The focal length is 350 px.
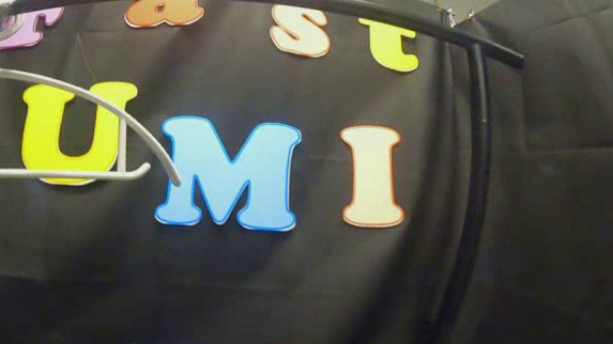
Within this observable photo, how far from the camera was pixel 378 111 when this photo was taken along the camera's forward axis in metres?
0.94

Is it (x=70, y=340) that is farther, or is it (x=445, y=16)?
(x=445, y=16)

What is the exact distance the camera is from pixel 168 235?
747mm

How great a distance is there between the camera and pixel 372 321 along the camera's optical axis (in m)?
0.84

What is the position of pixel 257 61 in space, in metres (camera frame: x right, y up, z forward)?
(-0.112, 0.337, 0.869)

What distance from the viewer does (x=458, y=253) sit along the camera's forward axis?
0.79 meters

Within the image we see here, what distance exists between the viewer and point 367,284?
849 mm

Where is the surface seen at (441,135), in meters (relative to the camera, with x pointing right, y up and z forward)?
(0.405, 0.132, 0.959)

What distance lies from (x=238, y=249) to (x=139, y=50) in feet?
2.11

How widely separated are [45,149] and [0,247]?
0.31 metres

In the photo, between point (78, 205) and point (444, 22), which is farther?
point (444, 22)

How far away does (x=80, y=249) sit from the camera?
0.64 meters

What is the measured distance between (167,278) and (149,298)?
0.236 feet

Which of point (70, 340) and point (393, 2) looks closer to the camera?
point (70, 340)

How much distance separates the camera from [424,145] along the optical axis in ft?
3.10

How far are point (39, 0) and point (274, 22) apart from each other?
2.620 feet

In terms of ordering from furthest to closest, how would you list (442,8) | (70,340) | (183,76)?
(442,8) > (183,76) > (70,340)

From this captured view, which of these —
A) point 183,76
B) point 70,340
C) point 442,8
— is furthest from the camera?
point 442,8

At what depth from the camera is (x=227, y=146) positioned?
82.7 centimetres

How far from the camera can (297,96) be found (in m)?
0.89

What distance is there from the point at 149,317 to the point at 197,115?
573 mm

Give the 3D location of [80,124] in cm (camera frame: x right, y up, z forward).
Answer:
(-54.4, 15.7, 71.3)

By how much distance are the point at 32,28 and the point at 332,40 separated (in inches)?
34.35
